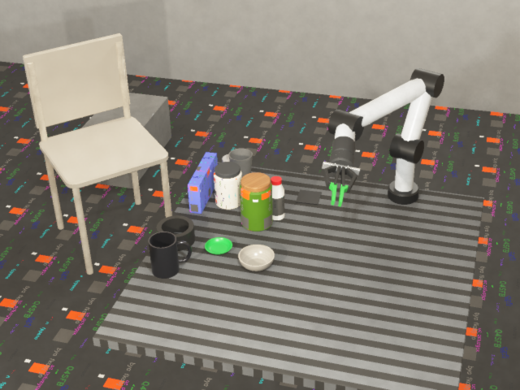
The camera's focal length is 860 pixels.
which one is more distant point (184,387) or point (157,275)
Point (184,387).
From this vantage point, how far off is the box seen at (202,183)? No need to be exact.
2.5 metres.
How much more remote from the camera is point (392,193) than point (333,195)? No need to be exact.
0.3 metres.
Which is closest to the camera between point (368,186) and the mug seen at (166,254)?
The mug seen at (166,254).
